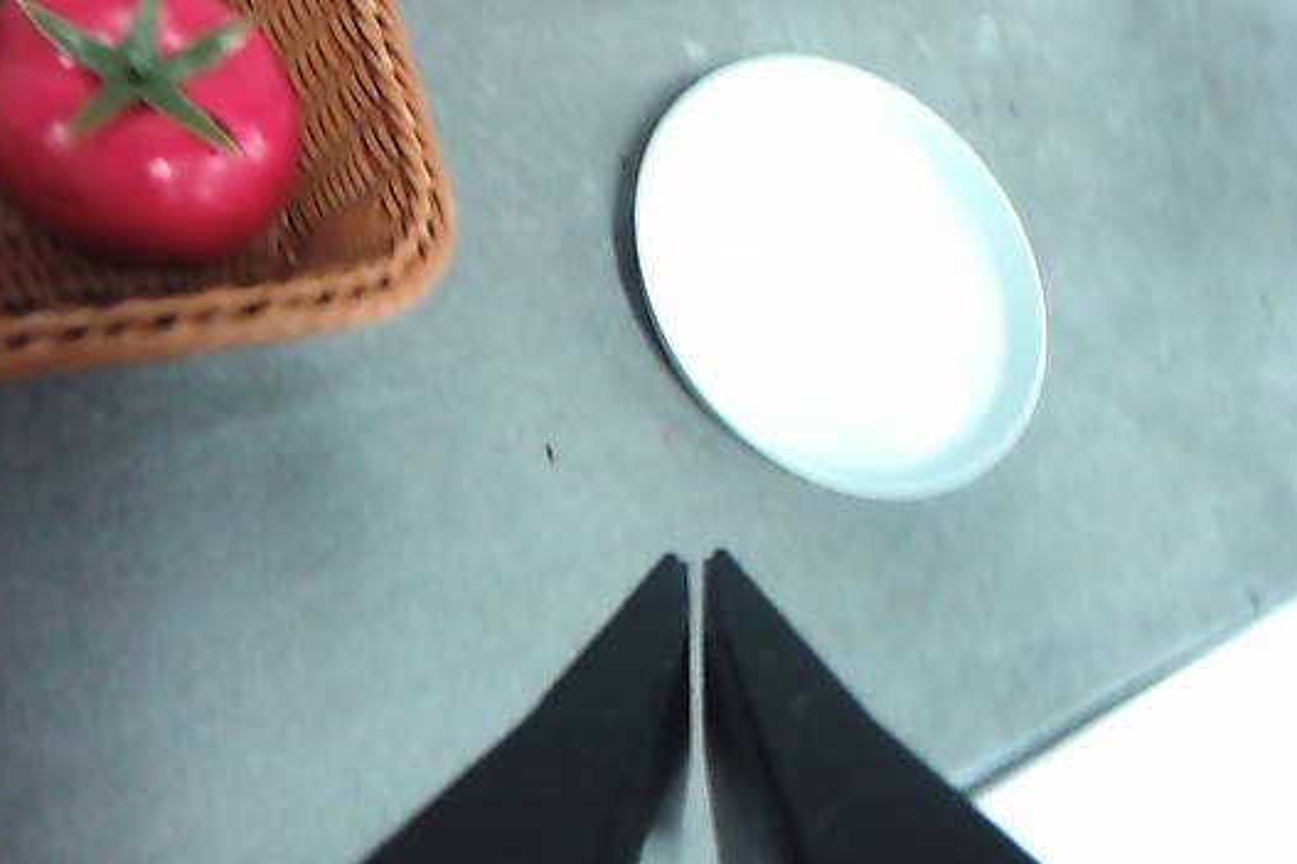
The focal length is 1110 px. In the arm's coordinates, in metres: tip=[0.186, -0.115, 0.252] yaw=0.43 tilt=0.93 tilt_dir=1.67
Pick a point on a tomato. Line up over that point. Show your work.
Tomato: at (134, 116)
Where the gripper would land: (371, 803)
Error right in the image: about -0.090 m
Error up in the image: about 0.144 m
Image right, in the arm's axes = (cos(yaw), sin(yaw)) = (cos(0.43), sin(0.43)) = (0.909, 0.417)
Image up, in the arm's axes = (-sin(yaw), cos(yaw)) = (-0.417, 0.909)
Move = error right * image right + error up * image up = -0.090 * (0.909, 0.417) + 0.144 * (-0.417, 0.909) = (-0.142, 0.093) m
Goal = tip + move = (0.186, -0.115) + (-0.142, 0.093) = (0.044, -0.022) m
Distance to move = sqrt((-0.142)^2 + 0.093^2) = 0.170 m
Lined up to begin with (within 0.02 m)? 0.170 >= 0.02, so no
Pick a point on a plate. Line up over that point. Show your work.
Plate: at (840, 276)
Where the gripper would land: (371, 803)
Error right in the image: about 0.158 m
Error up in the image: about 0.200 m
Image right, in the arm's axes = (cos(yaw), sin(yaw)) = (cos(0.43), sin(0.43)) = (0.909, 0.417)
Image up, in the arm's axes = (-sin(yaw), cos(yaw)) = (-0.417, 0.909)
Move = error right * image right + error up * image up = 0.158 * (0.909, 0.417) + 0.200 * (-0.417, 0.909) = (0.060, 0.248) m
Goal = tip + move = (0.186, -0.115) + (0.060, 0.248) = (0.246, 0.133) m
Distance to move = sqrt(0.060^2 + 0.248^2) = 0.255 m
Lined up to begin with (within 0.02 m)? 0.255 >= 0.02, so no
